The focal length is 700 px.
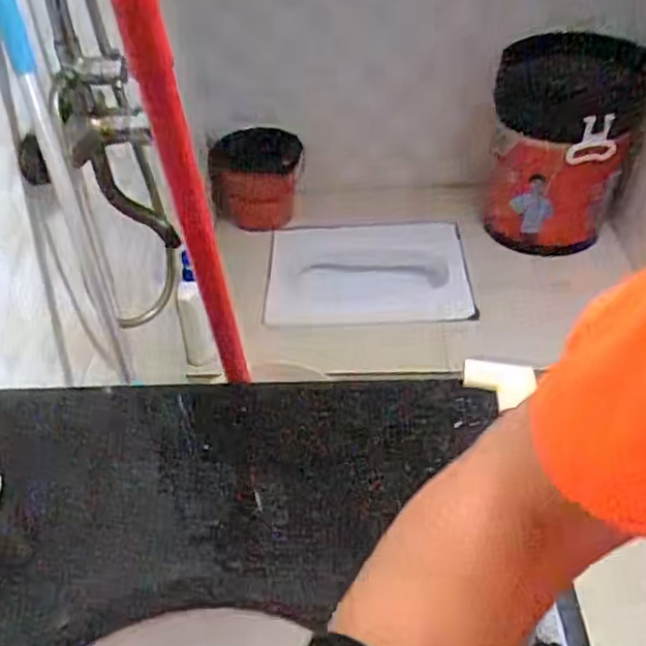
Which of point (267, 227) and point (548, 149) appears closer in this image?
point (548, 149)

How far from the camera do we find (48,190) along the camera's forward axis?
80.5 cm

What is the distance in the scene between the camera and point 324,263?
1.989 metres

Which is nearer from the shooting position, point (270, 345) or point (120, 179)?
point (120, 179)

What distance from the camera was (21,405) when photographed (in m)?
0.582

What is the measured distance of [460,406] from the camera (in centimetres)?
56.0

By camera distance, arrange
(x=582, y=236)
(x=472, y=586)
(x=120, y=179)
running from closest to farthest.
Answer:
(x=472, y=586) → (x=120, y=179) → (x=582, y=236)

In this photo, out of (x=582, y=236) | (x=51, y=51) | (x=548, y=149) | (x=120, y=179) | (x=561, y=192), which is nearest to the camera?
(x=51, y=51)

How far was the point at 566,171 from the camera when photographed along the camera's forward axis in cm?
162.4

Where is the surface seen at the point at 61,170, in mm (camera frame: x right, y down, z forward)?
(-309, -181, 815)

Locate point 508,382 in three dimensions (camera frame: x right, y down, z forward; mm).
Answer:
(146, 48, 567)

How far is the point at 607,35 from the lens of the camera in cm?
138.2

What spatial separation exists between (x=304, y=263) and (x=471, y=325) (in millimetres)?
519

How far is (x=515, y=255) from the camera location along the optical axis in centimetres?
177.0

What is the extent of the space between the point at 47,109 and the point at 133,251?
0.635 meters

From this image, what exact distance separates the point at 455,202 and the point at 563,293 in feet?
1.567

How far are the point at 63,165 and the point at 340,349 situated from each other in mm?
953

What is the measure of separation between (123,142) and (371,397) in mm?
511

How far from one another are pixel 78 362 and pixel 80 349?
22 mm

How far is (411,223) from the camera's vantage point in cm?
193.2

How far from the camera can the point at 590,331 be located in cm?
27.8

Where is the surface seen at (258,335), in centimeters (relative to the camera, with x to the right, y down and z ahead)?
(-14.9, 2.9, 161.3)

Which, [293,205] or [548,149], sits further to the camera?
[293,205]
